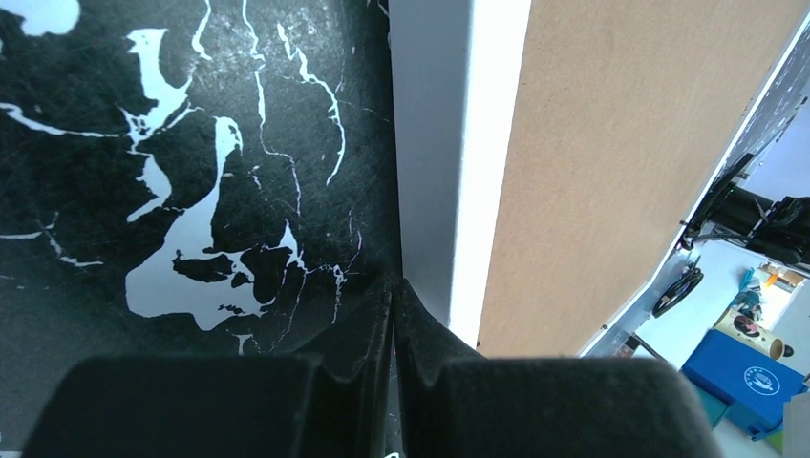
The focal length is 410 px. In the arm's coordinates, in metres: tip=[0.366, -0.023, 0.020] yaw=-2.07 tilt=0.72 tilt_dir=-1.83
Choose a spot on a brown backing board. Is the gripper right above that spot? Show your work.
Brown backing board: pixel (645, 71)
Spot straight below the gripper: (389, 280)
Offset right in the image ~ 0.120 m
Offset up in the image ~ 0.053 m
Image right, in the arm's axes = (cos(yaw), sin(yaw)) = (cos(-2.07), sin(-2.07)) = (-0.479, -0.878)
Image up, in the arm's axes = (-sin(yaw), cos(yaw)) = (0.878, -0.479)
Move = offset right * image right + offset up * image up = 0.120 * (-0.479, -0.878) + 0.053 * (0.878, -0.479) = (-0.011, -0.131) m
Target = tip + move = (0.366, -0.023) + (-0.011, -0.131) = (0.355, -0.154) m
Distance to move = sqrt((-0.011)**2 + (-0.131)**2) = 0.131 m
Lined up (within 0.02 m)? 0.131 >= 0.02, so no
